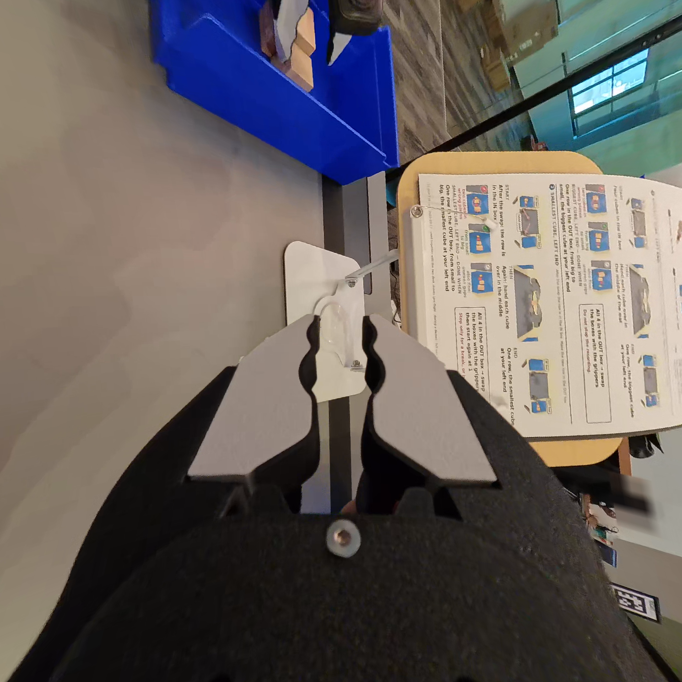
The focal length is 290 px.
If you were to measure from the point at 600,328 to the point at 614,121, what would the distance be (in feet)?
20.81

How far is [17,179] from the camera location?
0.687 feet

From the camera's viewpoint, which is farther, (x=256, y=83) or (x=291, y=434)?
(x=256, y=83)

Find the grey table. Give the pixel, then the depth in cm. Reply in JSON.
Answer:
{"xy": [148, 296], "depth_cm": 26.6}

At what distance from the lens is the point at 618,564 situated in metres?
4.17

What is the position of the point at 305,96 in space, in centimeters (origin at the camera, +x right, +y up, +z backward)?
(-3.7, 25.0, -29.3)

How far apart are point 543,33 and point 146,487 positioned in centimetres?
692.9

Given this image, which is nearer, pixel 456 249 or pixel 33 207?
pixel 33 207

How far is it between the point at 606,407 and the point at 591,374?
0.04 m

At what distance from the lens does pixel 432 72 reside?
8.682ft

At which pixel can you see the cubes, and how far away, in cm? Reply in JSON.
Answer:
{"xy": [304, 47], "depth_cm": 37.3}

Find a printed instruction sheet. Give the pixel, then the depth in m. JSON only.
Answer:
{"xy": [535, 296], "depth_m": 0.307}

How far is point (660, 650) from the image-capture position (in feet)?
13.39

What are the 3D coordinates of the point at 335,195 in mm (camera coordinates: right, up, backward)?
(-8, 238, -470)

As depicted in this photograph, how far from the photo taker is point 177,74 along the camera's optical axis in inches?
10.70

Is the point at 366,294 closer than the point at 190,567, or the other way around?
the point at 190,567

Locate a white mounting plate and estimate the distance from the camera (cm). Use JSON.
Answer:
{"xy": [317, 272], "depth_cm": 42.3}

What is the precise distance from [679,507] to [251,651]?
4.94 meters

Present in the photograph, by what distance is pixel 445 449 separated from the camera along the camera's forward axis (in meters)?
0.07

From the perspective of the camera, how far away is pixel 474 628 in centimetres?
4.0

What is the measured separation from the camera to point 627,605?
2.01 m
